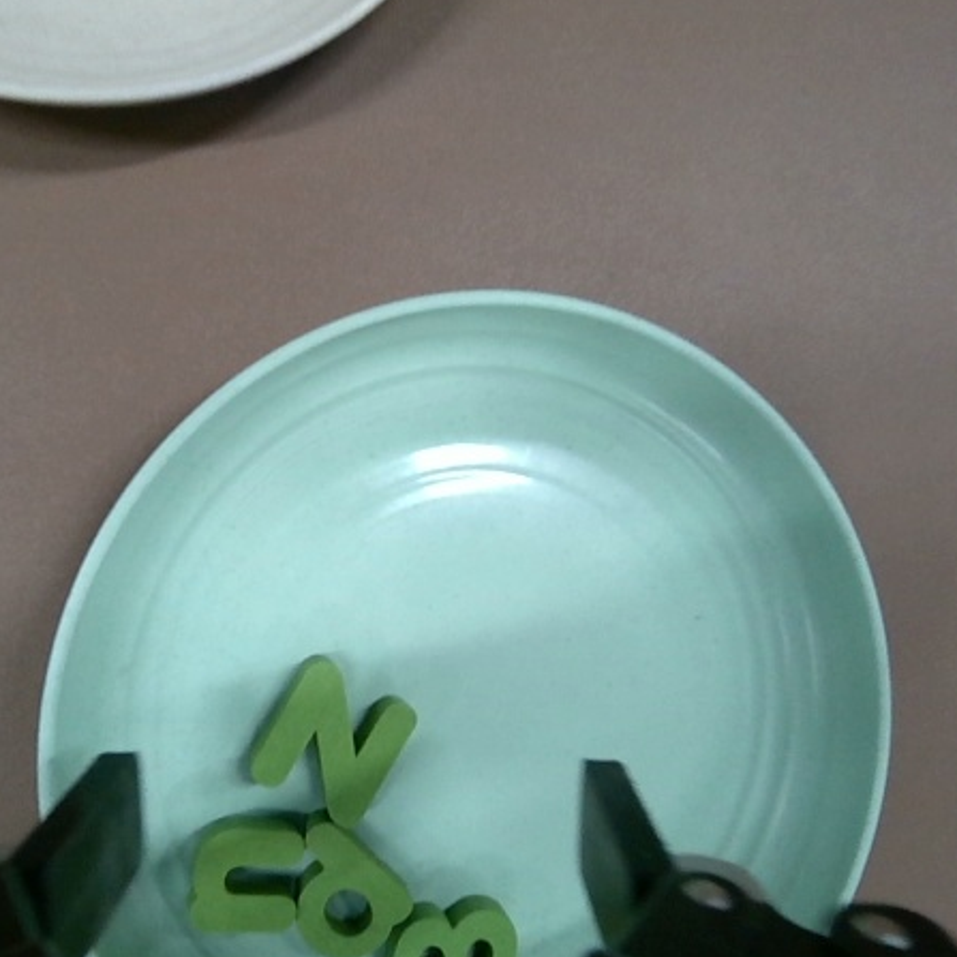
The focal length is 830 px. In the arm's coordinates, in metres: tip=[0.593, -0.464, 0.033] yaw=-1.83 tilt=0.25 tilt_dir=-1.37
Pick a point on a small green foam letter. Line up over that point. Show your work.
Small green foam letter: at (313, 709)
Spot straight below the gripper: (341, 764)
Error right in the image ≈ -0.006 m
Error up in the image ≈ 0.014 m
Image right, in the arm's axes = (cos(yaw), sin(yaw)) = (cos(-1.83), sin(-1.83)) = (-0.256, -0.967)
Image up, in the arm's axes = (-sin(yaw), cos(yaw)) = (0.967, -0.256)
Move = error right × image right + error up × image up = -0.006 × (-0.256, -0.967) + 0.014 × (0.967, -0.256) = (0.015, 0.002) m
Target = tip + move = (0.593, -0.464) + (0.015, 0.002) = (0.608, -0.462) m
Length of the move = √(0.015² + 0.002²) = 0.015 m
Already lined up (within 0.02 m)? 0.015 < 0.02, so yes
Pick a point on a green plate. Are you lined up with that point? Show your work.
Green plate: at (542, 525)
Spot straight below the gripper: (341, 764)
Error right in the image ≈ 0.053 m
Error up in the image ≈ 0.054 m
Image right, in the arm's axes = (cos(yaw), sin(yaw)) = (cos(-1.83), sin(-1.83)) = (-0.256, -0.967)
Image up, in the arm's axes = (-sin(yaw), cos(yaw)) = (0.967, -0.256)
Move = error right × image right + error up × image up = 0.053 × (-0.256, -0.967) + 0.054 × (0.967, -0.256) = (0.039, -0.065) m
Target = tip + move = (0.593, -0.464) + (0.039, -0.065) = (0.632, -0.529) m
Length of the move = √(0.039² + (-0.065)²) = 0.076 m
Lined up (within 0.02 m)? 0.076 ≥ 0.02, so no
